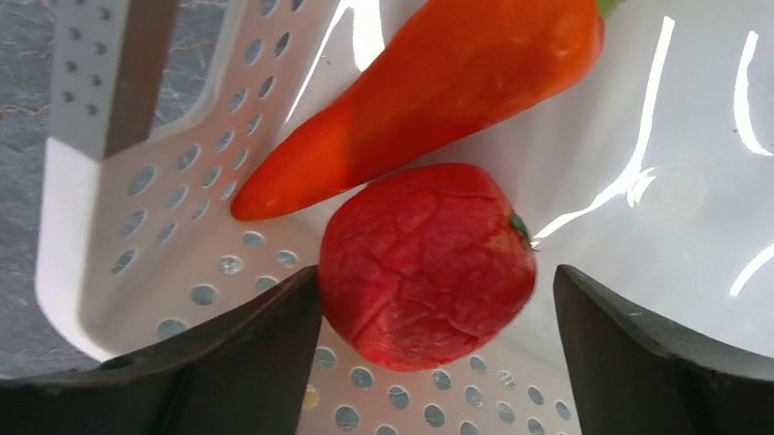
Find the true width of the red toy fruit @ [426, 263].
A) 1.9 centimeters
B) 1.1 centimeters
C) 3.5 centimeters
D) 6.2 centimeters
D) 6.2 centimeters
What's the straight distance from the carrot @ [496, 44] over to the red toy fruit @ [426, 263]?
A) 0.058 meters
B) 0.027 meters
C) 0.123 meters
A) 0.058 meters
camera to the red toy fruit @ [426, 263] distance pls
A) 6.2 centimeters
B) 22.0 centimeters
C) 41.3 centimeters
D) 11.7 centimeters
D) 11.7 centimeters
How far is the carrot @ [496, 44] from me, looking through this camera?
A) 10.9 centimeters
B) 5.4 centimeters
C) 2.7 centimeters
A) 10.9 centimeters
